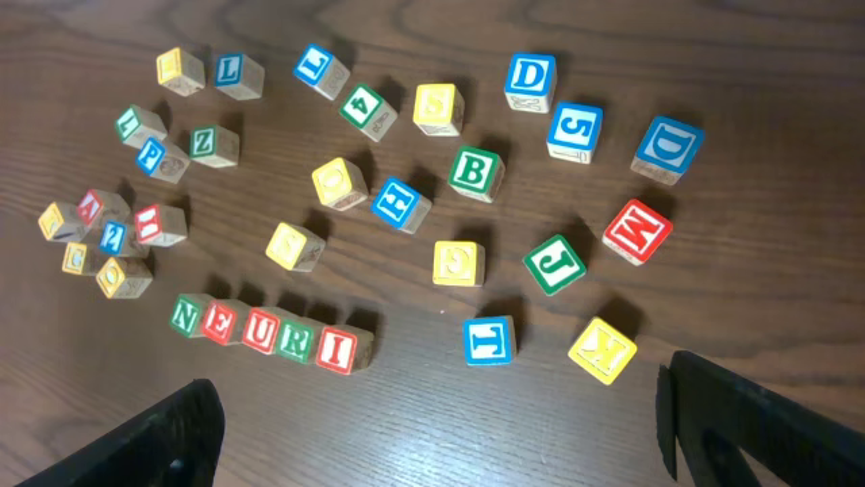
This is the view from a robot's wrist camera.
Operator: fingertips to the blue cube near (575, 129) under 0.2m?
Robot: No.
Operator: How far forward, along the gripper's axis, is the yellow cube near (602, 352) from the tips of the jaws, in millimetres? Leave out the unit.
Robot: 144
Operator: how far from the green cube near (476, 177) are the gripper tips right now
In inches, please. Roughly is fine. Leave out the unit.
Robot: 9
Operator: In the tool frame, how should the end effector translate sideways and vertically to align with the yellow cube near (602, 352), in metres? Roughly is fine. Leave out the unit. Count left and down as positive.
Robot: (-0.11, 0.10)
